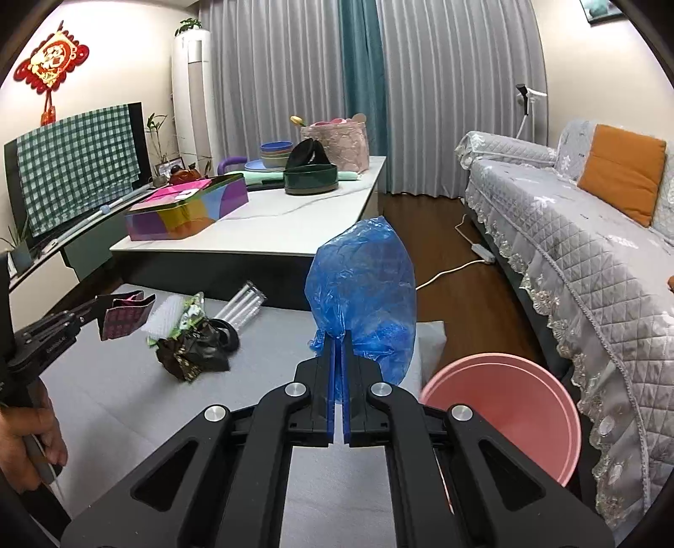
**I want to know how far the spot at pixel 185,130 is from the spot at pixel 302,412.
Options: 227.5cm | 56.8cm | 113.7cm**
227.5cm

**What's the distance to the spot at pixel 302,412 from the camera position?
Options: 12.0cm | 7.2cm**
7.2cm

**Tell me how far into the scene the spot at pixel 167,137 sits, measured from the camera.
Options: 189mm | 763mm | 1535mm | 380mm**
1535mm

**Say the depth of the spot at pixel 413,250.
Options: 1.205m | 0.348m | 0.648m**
1.205m

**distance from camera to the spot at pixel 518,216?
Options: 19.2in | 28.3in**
28.3in

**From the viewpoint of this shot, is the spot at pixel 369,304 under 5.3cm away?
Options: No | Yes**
No

